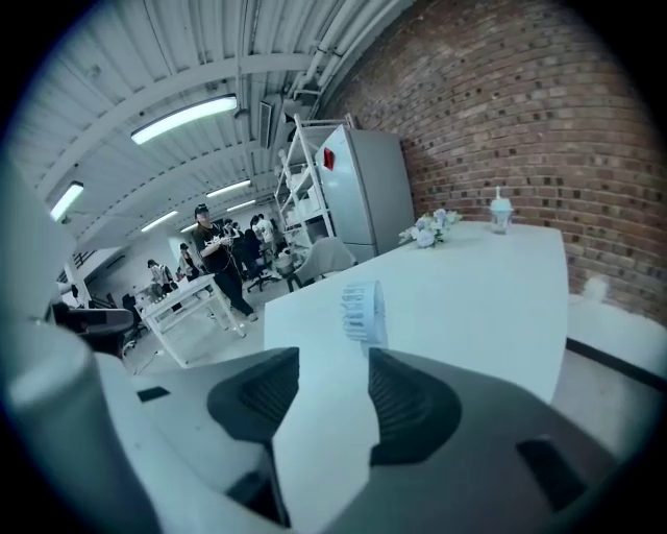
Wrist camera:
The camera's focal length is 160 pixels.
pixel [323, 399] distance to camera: 17.4cm
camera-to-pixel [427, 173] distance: 102.6cm
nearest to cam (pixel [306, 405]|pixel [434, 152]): pixel [306, 405]
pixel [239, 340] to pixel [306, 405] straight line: 194.7cm
